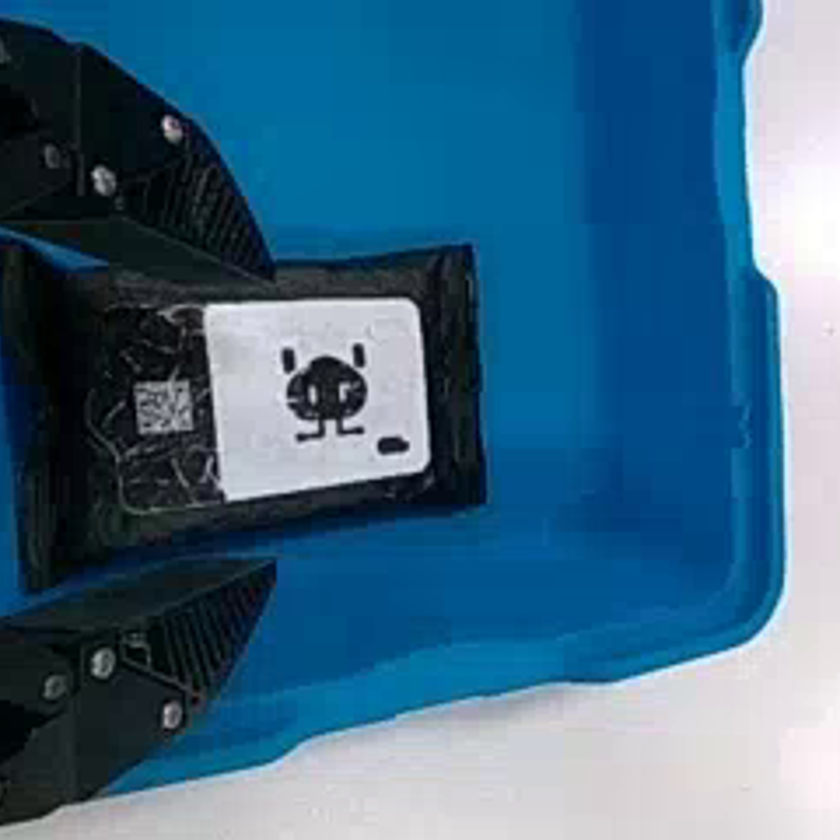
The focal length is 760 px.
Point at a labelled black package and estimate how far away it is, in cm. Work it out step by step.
Pixel: (243, 407)
Edges: (17, 414), (478, 376)
Size in pixels = √((478 - 17)² + (414 - 376)²) = 463 px
True size ≈ 12.6 cm
Distance from the camera = focal length · true size / size in pixels = 760 · 12.6 / 463 = 20.7 cm
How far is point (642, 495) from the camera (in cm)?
28.8
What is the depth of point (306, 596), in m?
0.237
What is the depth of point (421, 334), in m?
0.246
